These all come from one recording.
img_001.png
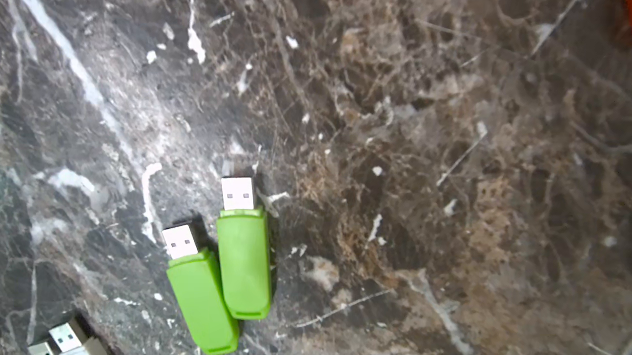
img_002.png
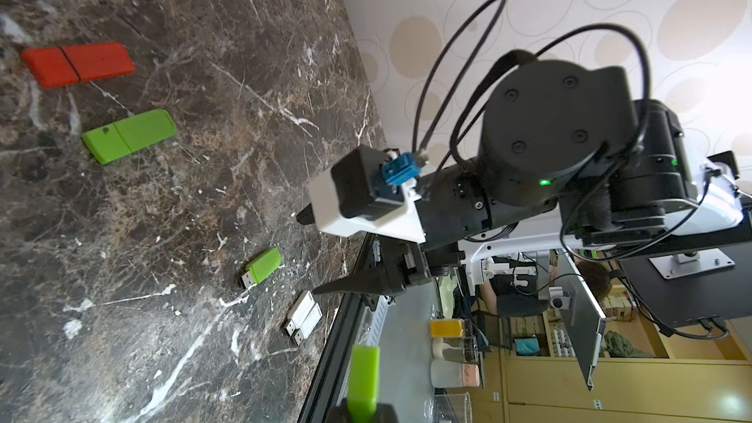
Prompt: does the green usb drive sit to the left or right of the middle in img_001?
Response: left

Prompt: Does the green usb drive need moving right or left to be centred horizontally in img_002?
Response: right

